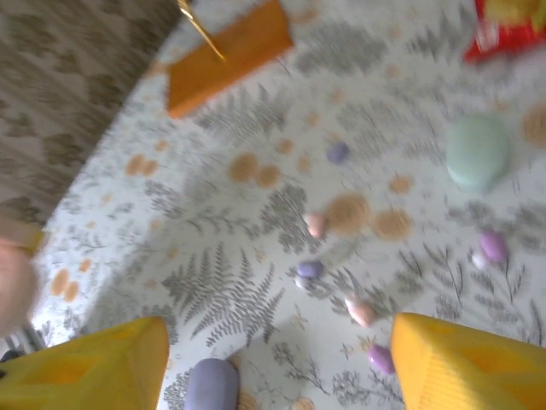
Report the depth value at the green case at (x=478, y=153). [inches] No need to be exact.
The camera is 10 in from the green case at (x=478, y=153).

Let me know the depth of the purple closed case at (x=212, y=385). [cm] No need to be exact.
I'd estimate 27 cm.

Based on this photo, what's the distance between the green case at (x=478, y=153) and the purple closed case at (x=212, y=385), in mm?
Best guess: 276 mm.

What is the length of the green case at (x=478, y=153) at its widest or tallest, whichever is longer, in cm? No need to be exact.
It measures roughly 6 cm.

